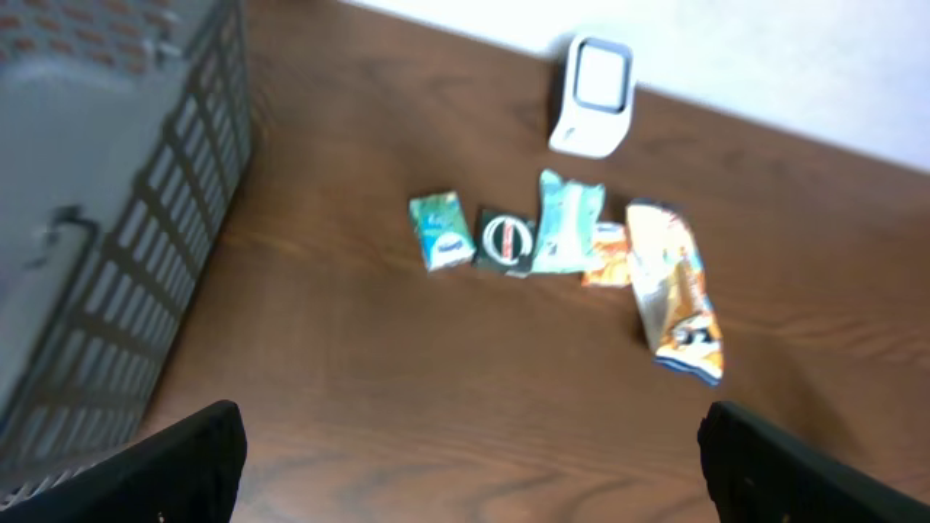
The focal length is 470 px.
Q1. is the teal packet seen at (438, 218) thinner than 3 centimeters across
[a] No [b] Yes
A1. [a] No

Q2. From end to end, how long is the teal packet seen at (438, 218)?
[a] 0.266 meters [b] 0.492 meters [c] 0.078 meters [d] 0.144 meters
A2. [c] 0.078 meters

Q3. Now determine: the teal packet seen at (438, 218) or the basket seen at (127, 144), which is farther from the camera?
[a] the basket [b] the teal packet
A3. [b] the teal packet

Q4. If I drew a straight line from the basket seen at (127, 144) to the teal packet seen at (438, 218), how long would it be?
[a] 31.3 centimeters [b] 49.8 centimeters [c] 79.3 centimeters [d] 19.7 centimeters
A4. [a] 31.3 centimeters

